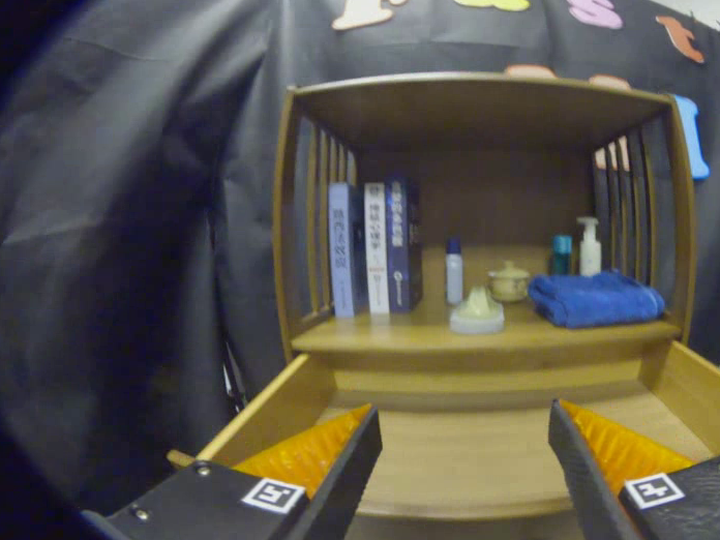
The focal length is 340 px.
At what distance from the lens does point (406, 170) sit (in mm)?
719

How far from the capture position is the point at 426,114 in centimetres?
48.1

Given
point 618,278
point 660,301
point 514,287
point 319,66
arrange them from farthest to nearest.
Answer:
1. point 319,66
2. point 514,287
3. point 618,278
4. point 660,301

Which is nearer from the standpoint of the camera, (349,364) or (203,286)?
(349,364)

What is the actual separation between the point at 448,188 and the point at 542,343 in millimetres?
464

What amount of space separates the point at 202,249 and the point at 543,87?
2.412 feet

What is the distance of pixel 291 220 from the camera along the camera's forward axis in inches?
17.43

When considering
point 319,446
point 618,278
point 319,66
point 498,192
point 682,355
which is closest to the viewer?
point 319,446

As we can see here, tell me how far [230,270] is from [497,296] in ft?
1.943

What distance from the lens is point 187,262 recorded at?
690mm

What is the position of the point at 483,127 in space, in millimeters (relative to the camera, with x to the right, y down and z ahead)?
(198, -291, 519)

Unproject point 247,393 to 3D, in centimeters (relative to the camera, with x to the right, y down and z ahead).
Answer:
(-32.4, 36.0, 82.2)

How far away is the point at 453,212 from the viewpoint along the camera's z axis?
2.294 ft

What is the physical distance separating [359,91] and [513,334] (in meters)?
0.435

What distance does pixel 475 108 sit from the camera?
0.440 meters

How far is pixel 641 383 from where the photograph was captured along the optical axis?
357 mm

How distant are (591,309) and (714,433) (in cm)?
25.9

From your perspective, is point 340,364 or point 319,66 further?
point 319,66

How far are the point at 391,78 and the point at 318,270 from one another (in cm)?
34.0

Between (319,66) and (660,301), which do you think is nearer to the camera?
(660,301)

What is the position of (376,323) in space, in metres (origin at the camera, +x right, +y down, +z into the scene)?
(0.023, 0.094, 0.523)

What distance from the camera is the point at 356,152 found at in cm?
68.9

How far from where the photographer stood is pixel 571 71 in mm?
605
